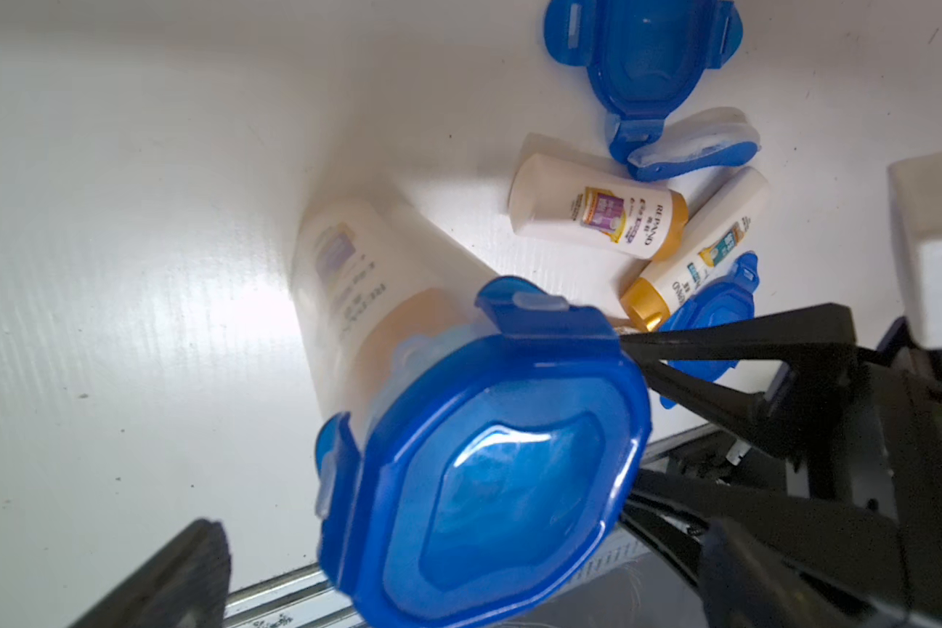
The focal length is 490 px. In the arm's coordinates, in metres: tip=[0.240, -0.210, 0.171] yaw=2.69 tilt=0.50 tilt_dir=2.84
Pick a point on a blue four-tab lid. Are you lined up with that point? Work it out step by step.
Blue four-tab lid: at (478, 496)
Going straight down, the gripper lands at: (437, 498)
Offset right in the picture ≈ 0.010 m
Offset up in the picture ≈ -0.004 m
Picture right, in the arm's axes = (cos(yaw), sin(yaw)) = (cos(2.69), sin(2.69)) = (-0.900, 0.436)
Picture up, in the arm's axes = (-sin(yaw), cos(yaw)) = (-0.436, -0.900)
Move = offset right × picture right + offset up × picture up = 0.010 × (-0.900, 0.436) + (-0.004) × (-0.436, -0.900) = (-0.007, 0.008) m
Target = tip + move = (0.240, -0.210) + (-0.007, 0.008) = (0.233, -0.202) m
Length of the move = √((-0.007)² + 0.008²) = 0.011 m
Lined up (within 0.02 m)? 0.011 < 0.02, so yes
